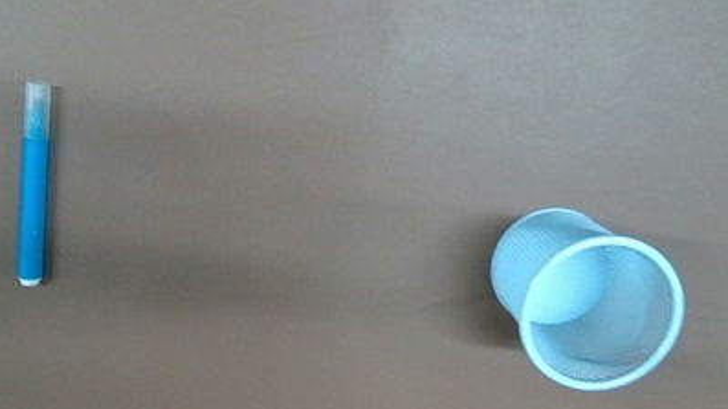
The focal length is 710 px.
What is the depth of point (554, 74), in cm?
44.4
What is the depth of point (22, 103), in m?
0.450
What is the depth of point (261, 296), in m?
0.486
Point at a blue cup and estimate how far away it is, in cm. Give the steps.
Location: (593, 298)
Endpoints: (491, 262), (673, 345)
Apparent size = sqrt((673 - 491)**2 + (345 - 262)**2) = 200 px
Real size ~ 12.5 cm
Distance = focal length * real size / apparent size = 710 * 12.5 / 200 = 44.4 cm
